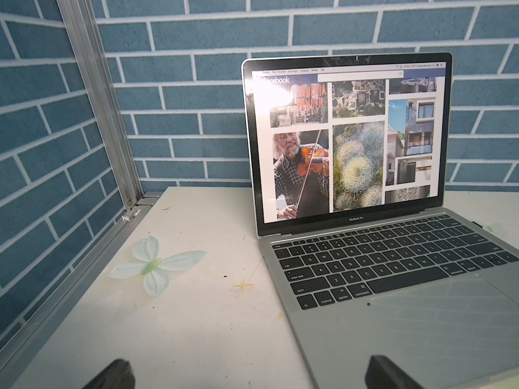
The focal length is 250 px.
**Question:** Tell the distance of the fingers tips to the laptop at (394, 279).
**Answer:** It measures 0.243m.

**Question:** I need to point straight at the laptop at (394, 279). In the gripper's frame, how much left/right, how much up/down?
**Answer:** It's 0.161m to the right and 0.092m down in the gripper's frame.

